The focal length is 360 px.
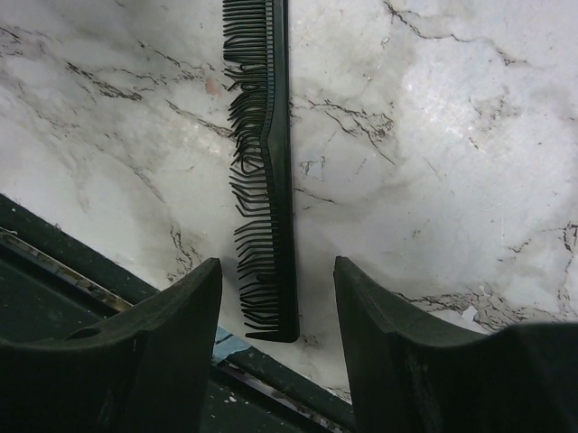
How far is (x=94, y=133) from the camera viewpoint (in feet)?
0.47

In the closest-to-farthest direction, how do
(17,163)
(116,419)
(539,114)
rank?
(116,419) → (539,114) → (17,163)

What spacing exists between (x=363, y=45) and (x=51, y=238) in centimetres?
17.0

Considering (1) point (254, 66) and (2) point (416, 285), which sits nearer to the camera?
(1) point (254, 66)

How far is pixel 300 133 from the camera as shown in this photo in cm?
13.6

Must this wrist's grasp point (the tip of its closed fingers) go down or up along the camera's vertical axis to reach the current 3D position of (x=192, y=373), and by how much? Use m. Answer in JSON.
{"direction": "down", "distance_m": 0.025}

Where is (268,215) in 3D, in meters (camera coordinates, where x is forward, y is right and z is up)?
(0.146, -0.009, 0.001)

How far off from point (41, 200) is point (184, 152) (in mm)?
69

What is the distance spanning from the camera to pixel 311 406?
0.19 metres

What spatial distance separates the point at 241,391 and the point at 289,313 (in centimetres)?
6.0

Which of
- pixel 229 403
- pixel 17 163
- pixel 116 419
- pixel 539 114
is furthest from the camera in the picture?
pixel 229 403

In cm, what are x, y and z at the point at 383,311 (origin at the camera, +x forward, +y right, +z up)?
(8.6, 2.2, -2.3)

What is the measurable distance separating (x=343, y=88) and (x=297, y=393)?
0.15m

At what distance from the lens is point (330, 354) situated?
0.546 ft

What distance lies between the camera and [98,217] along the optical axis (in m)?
0.15

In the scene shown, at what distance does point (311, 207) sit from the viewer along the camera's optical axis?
0.475 ft

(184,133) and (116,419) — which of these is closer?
(116,419)

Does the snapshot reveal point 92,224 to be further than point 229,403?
No

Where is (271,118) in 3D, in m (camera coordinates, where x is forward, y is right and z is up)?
(0.133, -0.008, 0.037)

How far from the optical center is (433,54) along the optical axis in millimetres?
124

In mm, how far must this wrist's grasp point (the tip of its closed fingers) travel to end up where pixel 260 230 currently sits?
16

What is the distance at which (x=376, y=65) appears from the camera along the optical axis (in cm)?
12.6

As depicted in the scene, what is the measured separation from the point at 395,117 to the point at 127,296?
155 millimetres

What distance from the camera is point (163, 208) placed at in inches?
5.89

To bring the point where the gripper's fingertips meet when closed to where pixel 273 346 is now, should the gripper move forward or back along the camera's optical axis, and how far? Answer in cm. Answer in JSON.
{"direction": "forward", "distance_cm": 1.8}

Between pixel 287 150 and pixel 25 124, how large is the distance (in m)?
0.11

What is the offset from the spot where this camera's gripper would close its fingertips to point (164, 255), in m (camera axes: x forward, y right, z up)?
(0.008, -0.050, 0.003)
